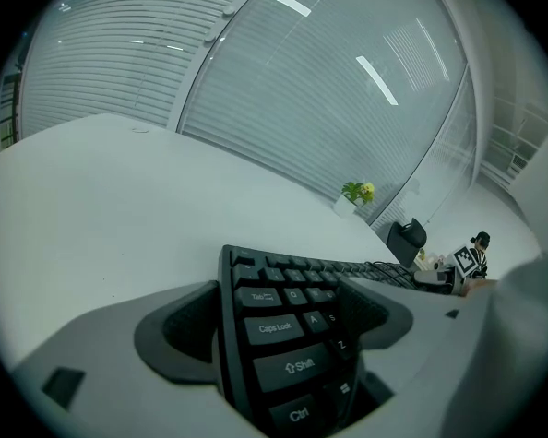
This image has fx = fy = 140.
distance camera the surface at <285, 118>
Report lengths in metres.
0.37m
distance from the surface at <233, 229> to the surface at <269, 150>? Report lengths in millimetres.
329mm
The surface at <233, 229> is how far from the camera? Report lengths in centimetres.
22cm
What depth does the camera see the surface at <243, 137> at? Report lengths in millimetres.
392mm
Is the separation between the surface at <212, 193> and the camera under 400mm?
Yes
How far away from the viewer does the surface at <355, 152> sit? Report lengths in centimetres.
48cm
